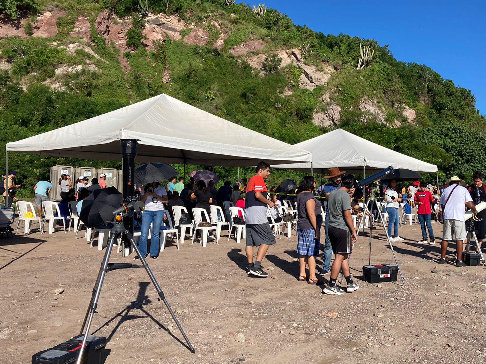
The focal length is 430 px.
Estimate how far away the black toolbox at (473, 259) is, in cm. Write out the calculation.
Endpoints: (463, 260), (481, 260)
Actual size ≈ 33.1 cm
Size in pixels = 481 − 463 = 18 px
Depth = focal length × actual size ÷ size in pixels = 430 × 33.1 ÷ 18 = 790.7 cm
